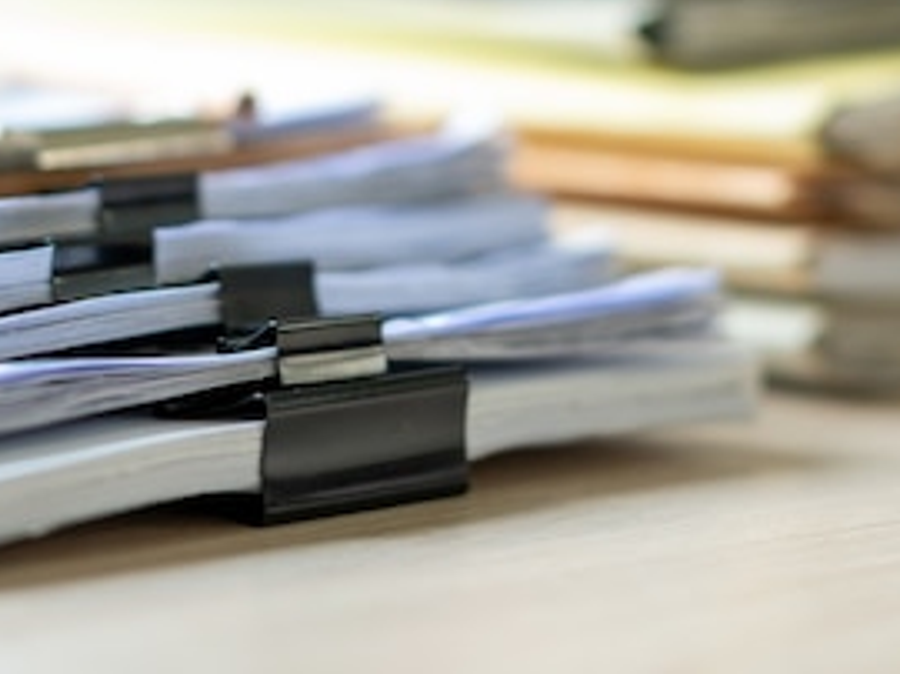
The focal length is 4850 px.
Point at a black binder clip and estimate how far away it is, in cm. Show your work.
Pixel: (338, 412)
Endpoints: (225, 315), (455, 495)
Apparent span = √((455 − 225)² + (495 − 315)²) = 292 px
Physical span ≈ 6.0 cm
Depth = focal length × physical span / apparent span = 4850 × 6.0 / 292 = 99.7 cm
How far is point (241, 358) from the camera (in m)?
0.979
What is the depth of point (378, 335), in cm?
100.4
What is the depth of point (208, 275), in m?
1.013
